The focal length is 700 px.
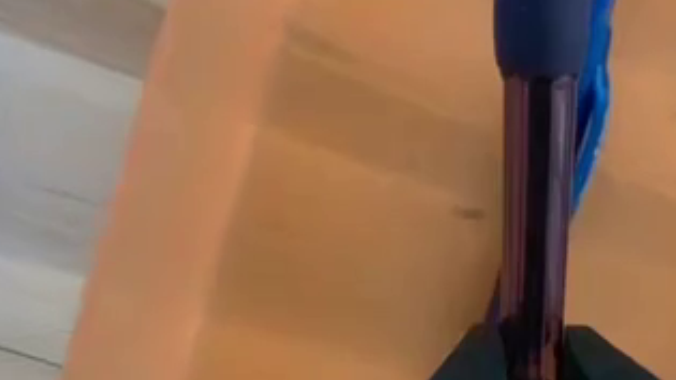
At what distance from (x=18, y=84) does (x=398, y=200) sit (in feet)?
0.27

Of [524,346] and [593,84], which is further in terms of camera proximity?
[593,84]

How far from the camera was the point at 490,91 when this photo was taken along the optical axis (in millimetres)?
162

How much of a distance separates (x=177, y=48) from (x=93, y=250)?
0.05 meters

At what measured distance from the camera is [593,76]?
159mm

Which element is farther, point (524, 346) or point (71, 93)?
point (71, 93)

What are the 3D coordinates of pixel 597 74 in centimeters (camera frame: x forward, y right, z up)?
(15.9, 6.2, 2.8)

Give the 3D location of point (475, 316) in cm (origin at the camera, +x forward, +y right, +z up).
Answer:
(16.5, 3.4, -3.1)

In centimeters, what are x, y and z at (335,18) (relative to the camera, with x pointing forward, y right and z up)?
(16.1, 0.0, 3.8)

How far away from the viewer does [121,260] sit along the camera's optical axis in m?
0.16

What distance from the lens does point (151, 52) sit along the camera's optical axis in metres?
0.16

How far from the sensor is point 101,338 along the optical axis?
0.17 m

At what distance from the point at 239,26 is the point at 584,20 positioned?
9.4 cm

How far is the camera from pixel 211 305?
16.5 cm

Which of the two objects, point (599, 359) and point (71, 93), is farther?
point (71, 93)

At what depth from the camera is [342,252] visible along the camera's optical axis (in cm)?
16.4

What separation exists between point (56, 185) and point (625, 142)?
0.13 m

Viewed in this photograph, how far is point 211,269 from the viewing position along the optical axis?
16.4cm

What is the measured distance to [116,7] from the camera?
0.16 m

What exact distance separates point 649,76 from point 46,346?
153mm

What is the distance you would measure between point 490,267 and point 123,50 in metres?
0.09
